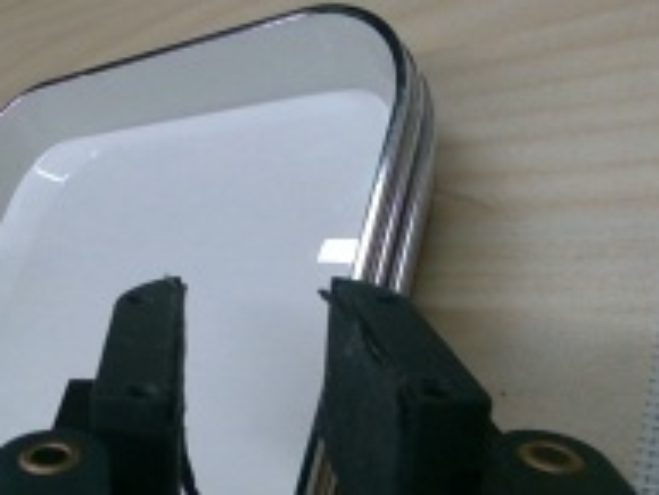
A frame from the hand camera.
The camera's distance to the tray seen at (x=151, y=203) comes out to 20.2 centimeters.
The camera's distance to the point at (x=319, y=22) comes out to 16.6 centimeters.
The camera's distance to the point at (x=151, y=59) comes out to 19.2 centimeters.
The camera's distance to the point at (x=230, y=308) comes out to 17.0 centimeters.
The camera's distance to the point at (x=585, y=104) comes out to 15.5 centimeters.
